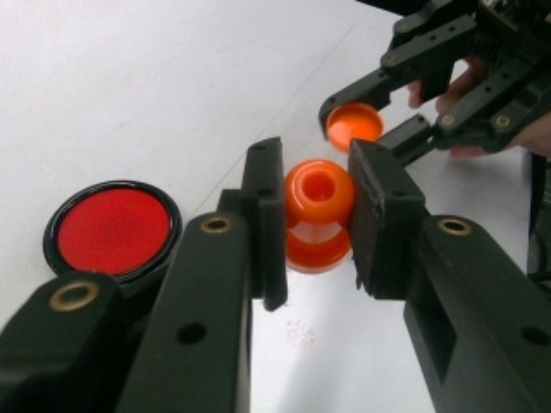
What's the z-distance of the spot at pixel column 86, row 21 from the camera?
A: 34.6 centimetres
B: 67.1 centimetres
A
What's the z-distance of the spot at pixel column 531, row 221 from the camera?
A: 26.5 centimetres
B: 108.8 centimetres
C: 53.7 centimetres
A
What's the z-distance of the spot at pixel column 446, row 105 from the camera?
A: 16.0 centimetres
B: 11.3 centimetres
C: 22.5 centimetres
C
